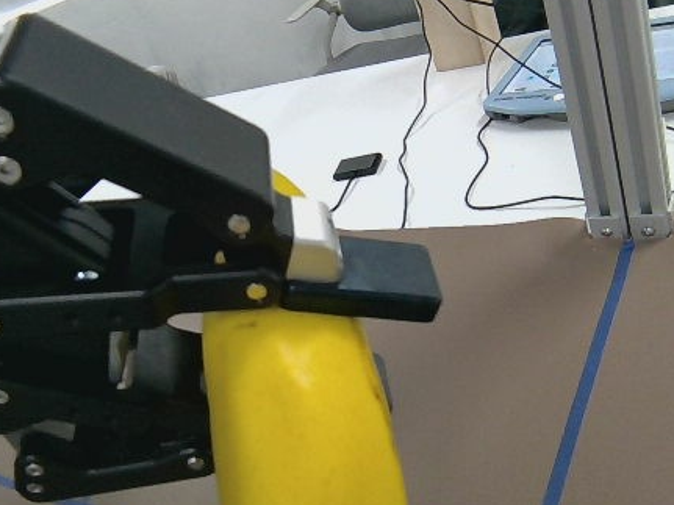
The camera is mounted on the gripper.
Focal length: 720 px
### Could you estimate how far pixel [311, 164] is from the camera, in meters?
It's 1.263 meters away.

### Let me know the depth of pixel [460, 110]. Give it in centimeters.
That's 120.5 centimeters.

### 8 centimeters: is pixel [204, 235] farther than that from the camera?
Yep.

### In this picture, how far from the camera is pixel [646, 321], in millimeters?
569 millimeters from the camera.

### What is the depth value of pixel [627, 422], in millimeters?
Estimated at 503 millimeters.

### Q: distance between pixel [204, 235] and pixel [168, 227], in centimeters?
They're about 1.2 centimeters apart.

